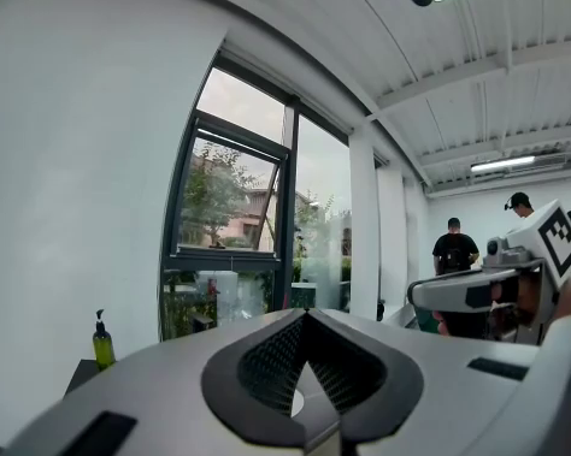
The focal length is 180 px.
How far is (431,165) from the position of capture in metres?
2.548

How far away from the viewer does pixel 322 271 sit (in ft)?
5.887

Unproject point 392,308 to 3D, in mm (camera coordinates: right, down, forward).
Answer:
(1321, 1036, 1957)

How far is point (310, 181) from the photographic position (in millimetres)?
1682

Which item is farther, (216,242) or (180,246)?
(216,242)

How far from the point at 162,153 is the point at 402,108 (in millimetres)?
2470

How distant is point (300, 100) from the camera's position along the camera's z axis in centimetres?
147.0

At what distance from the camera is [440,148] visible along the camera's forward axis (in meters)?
2.322

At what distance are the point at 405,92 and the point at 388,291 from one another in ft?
8.109

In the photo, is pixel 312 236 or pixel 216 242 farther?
pixel 312 236

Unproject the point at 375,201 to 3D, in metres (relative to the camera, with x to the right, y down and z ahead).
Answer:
(0.939, -0.278, 1.752)

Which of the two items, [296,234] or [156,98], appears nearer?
[156,98]

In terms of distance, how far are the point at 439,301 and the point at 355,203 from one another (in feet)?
5.817

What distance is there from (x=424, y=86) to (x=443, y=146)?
166.4cm

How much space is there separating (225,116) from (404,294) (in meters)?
2.802

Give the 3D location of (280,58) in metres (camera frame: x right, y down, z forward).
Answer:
(-0.071, -1.300, 1.080)

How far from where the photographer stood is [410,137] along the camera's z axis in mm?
2216

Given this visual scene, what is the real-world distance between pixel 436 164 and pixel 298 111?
9.126ft

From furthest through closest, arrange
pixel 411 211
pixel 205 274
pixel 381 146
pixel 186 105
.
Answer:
pixel 411 211, pixel 381 146, pixel 205 274, pixel 186 105

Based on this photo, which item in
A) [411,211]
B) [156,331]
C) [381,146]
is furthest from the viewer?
[411,211]

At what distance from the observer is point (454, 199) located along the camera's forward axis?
120.84 inches

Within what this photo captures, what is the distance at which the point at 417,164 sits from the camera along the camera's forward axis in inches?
103.16

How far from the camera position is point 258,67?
3.678 ft
